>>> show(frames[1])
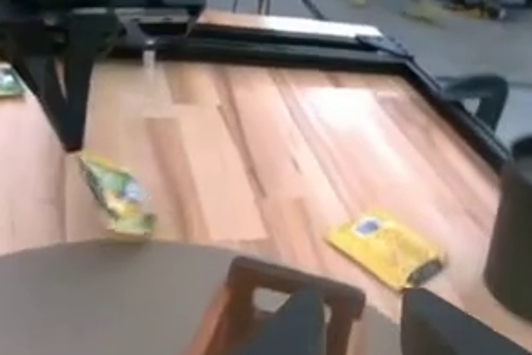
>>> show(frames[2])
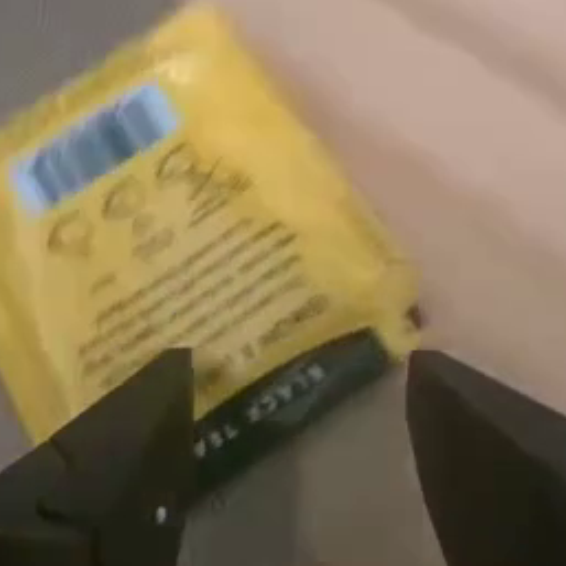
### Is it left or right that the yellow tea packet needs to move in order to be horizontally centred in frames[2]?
Right

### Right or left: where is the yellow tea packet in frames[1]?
Right

